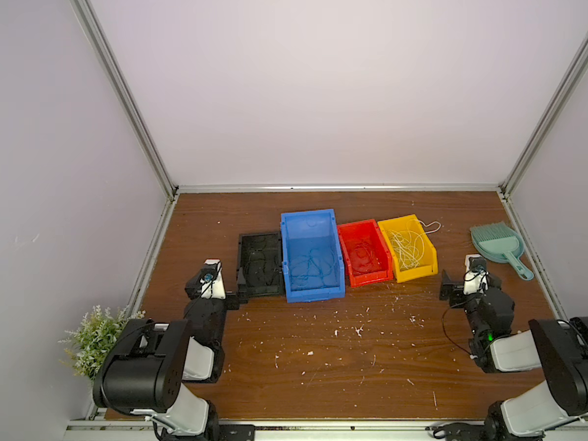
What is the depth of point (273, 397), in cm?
81.5
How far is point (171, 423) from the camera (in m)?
0.559
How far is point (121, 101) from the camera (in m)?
0.977
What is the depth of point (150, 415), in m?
0.509
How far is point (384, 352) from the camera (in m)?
0.881
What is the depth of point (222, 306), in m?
0.805
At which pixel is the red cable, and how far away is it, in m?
(363, 258), 1.054 m
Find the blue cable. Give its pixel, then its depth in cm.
(318, 267), 103.7 cm
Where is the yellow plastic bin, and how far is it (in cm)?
(415, 257), 104.5 cm
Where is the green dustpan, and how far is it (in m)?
(491, 241), 1.076 m
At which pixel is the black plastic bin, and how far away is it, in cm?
(261, 274), 102.5 cm
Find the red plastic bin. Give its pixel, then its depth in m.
(368, 262), 1.041 m
